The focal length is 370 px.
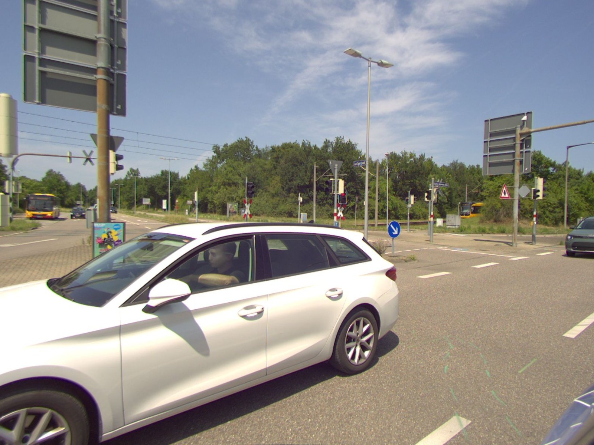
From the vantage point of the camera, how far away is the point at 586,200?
152ft

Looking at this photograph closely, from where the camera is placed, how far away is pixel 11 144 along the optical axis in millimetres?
5423

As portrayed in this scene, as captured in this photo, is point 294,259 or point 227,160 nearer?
point 294,259

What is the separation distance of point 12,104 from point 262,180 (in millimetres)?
60859

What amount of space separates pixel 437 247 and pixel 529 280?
27.8ft

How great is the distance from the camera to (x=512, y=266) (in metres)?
11.2

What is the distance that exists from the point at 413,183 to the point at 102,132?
71.7 meters

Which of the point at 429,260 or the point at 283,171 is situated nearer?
the point at 429,260

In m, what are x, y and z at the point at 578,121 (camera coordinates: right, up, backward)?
(12.75, 4.43, -16.89)

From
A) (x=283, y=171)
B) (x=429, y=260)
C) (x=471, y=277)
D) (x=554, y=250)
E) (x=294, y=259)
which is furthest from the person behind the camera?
(x=283, y=171)

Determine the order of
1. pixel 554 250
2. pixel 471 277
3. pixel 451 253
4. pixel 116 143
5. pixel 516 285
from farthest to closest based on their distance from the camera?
pixel 554 250 → pixel 451 253 → pixel 116 143 → pixel 471 277 → pixel 516 285

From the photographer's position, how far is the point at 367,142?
1389 cm

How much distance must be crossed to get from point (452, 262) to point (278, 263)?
366 inches

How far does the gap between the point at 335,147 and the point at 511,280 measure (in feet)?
181

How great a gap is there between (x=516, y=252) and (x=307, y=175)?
145 ft

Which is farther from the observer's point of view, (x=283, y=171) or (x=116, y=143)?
(x=283, y=171)

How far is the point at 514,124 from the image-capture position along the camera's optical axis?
63.5ft

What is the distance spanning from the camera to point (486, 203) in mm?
50189

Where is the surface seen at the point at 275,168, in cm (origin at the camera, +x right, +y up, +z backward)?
(-420, 997, -7107)

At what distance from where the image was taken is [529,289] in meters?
7.68

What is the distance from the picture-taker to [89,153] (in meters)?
29.7

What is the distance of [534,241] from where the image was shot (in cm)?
2144

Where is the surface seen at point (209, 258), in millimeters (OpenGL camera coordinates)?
(-933, -367, -3925)
